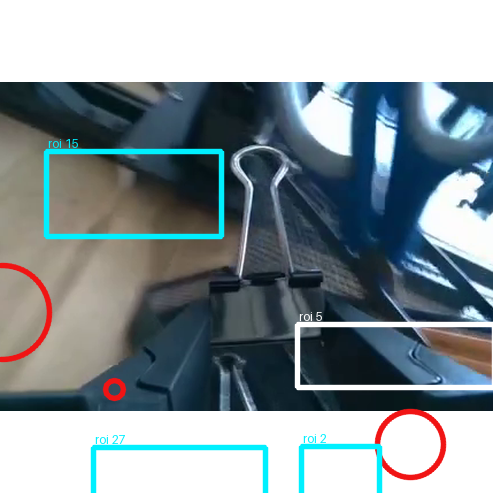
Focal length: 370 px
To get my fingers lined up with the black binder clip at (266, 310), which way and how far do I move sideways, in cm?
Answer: Left 0.2 cm.
